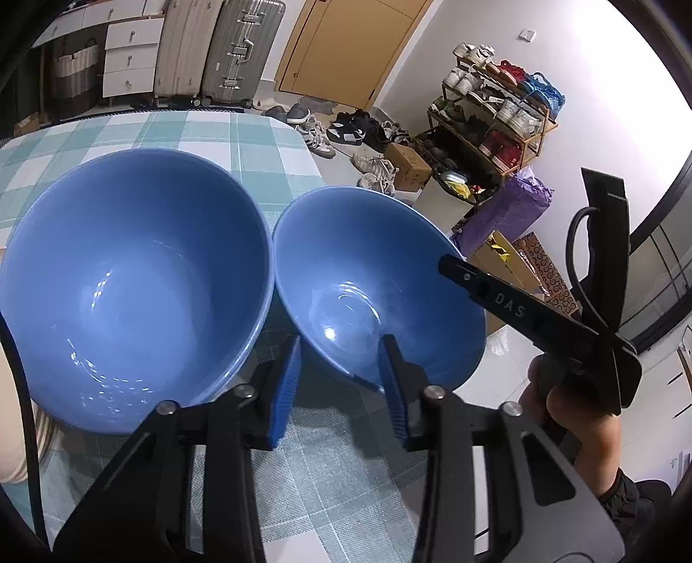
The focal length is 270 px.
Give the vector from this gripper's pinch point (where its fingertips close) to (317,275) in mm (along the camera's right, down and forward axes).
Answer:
(-16, -33, 69)

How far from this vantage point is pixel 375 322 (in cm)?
20.7

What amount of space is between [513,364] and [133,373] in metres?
1.744

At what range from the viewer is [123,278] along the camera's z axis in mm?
153

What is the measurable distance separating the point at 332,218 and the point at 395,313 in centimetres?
8.9

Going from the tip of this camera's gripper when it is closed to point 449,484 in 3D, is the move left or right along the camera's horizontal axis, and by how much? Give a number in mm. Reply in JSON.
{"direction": "right", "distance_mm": 24}

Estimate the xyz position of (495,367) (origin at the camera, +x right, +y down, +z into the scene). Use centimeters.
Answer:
(86.8, 52.9, 121.6)

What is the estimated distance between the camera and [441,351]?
182 millimetres

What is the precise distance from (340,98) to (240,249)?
9.589ft

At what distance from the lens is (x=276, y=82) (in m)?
2.058

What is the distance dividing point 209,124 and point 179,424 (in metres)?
0.461

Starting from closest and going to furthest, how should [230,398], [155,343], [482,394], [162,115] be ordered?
[230,398], [155,343], [162,115], [482,394]

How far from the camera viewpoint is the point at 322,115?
2053 millimetres

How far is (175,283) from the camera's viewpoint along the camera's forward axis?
16.6 cm

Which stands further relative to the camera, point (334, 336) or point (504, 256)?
point (504, 256)

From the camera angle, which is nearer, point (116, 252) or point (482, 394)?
point (116, 252)

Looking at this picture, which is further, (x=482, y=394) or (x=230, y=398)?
(x=482, y=394)

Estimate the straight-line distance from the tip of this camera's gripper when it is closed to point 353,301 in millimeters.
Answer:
79

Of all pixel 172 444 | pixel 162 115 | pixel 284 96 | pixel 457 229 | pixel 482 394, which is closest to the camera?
pixel 172 444

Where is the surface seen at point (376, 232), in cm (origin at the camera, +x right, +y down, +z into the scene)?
(3.0, -3.1, 20.5)

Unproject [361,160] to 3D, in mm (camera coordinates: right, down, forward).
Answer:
(151, -753, 1671)

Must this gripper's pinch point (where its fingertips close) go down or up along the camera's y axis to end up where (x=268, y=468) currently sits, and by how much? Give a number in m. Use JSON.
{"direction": "down", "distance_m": 0.088}

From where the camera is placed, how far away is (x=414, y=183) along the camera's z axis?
1710 mm

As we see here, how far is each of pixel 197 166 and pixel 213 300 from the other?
0.091m

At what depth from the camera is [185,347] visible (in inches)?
5.85

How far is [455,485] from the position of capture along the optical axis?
39 mm

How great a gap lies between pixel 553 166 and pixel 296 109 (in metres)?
1.907
